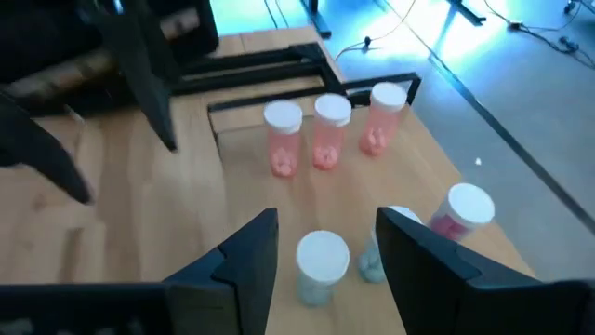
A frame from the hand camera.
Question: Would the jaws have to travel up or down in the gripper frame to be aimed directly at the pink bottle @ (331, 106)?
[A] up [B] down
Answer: [A] up

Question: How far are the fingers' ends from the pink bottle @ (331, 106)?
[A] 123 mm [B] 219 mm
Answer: [A] 123 mm

